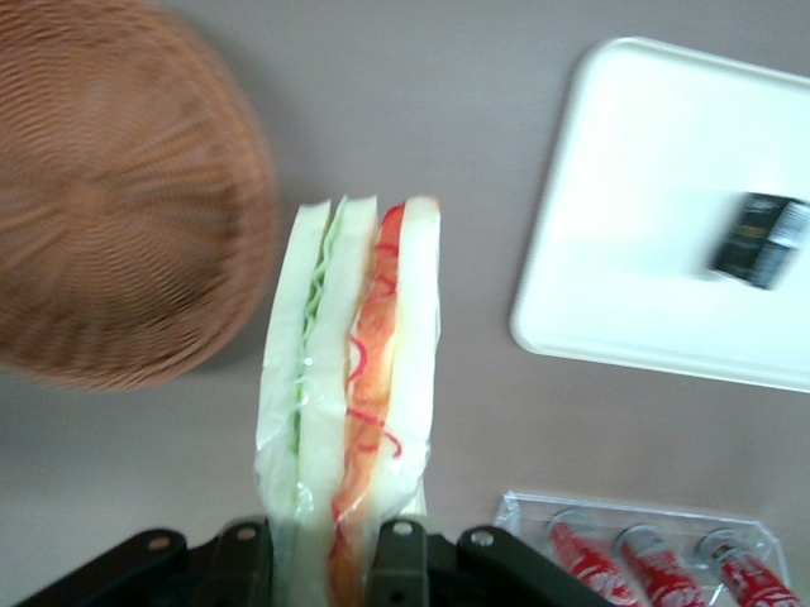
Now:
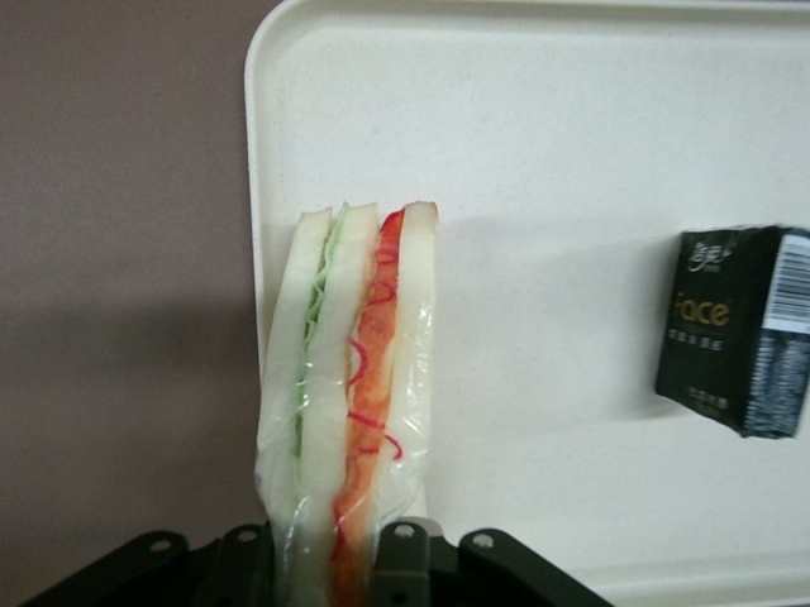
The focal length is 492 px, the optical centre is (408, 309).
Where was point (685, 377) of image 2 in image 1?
[736, 261]
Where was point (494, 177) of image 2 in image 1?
[678, 143]
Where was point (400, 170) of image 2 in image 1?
[635, 130]
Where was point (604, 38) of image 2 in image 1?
[759, 81]
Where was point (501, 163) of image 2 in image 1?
[684, 137]
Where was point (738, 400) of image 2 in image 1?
[760, 271]
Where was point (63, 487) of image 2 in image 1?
hidden
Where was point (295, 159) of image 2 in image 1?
[589, 114]
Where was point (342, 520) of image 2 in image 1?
moved
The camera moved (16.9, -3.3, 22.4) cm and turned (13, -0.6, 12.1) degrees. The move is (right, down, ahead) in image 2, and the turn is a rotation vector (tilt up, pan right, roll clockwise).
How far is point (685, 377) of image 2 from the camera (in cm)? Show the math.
Match in image 1: (736, 261)
Lens distortion: small
With the camera's turn undone = (736, 261) rotated by (-13, 0.6, -12.1) degrees = (734, 304)
Parallax in y = 304 - 377 = -73 px
Pixels from centre = 304 - 309 = -5 px
Depth = (focal length * move down - pixels from centre * move ahead) / parallax = (492 * (-3.3) - (-5) * 22.4) / (-73) = (-1623.6 - (-112)) / (-73) = -1511.6 / (-73) = 20.7 cm
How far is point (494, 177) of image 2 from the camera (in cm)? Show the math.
Match in image 1: (678, 143)
Lens distortion: small
With the camera's turn undone = (678, 143) rotated by (-13, 0.6, -12.1) degrees = (641, 210)
Parallax in x = 641 - 494 = 147 px
Pixels from centre = 641 - 408 = 233 px
Depth = (focal length * move right - pixels from centre * move ahead) / parallax = (492 * 16.9 - 233 * 22.4) / 147 = (8314.8 - 5219.2) / 147 = 3095.6 / 147 = 21.1 cm
